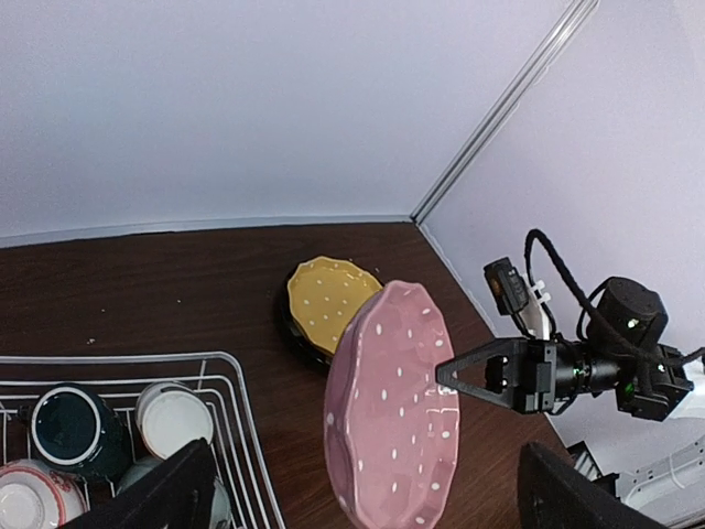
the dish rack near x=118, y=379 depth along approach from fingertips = 22 centimeters.
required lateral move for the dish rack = Left.
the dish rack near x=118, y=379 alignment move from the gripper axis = Left by 30 centimeters, then down by 18 centimeters.
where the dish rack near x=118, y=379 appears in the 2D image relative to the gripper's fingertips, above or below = Above.
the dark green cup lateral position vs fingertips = Left by 24 centimeters.
